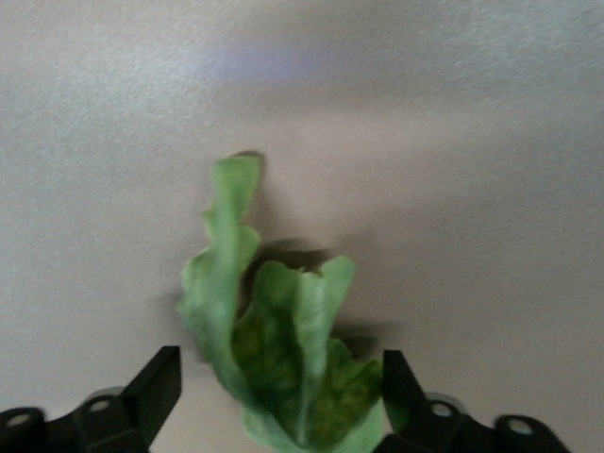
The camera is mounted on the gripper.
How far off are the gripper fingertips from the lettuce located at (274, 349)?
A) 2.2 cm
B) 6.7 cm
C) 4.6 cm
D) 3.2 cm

C) 4.6 cm

